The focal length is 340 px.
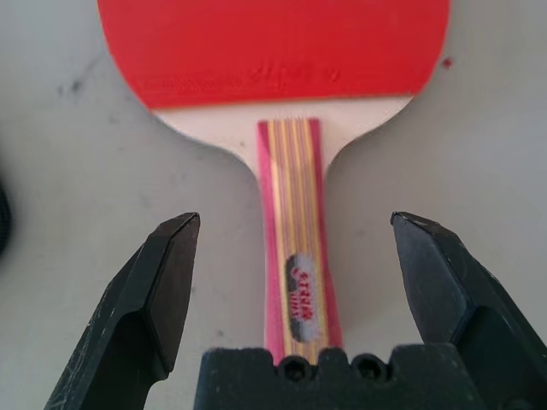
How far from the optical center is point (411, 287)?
10.3cm

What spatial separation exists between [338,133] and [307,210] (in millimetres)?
32

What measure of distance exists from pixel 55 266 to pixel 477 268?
5.83 inches

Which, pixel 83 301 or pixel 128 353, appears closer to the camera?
pixel 128 353

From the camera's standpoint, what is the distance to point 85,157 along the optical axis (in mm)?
136

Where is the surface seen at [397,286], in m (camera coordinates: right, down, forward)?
(0.051, 0.032, 0.132)

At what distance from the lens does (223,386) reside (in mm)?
57

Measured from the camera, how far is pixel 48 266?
0.135 metres

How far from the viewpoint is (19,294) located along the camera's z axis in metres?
0.135

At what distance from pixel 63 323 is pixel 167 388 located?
0.162ft

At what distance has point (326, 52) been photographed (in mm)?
122

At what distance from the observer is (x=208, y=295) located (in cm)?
13.3

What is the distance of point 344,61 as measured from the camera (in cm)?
12.2

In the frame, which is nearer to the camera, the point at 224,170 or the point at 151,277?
the point at 151,277

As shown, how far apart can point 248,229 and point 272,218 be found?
25 mm

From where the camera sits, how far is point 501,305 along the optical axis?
73mm

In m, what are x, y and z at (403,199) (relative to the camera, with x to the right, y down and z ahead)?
(0.053, -0.002, 0.133)

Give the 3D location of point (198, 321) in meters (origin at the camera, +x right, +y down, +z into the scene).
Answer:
(-0.028, 0.046, 0.133)

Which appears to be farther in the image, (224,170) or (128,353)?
(224,170)

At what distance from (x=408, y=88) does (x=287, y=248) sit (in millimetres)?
74

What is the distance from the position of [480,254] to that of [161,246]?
0.394ft
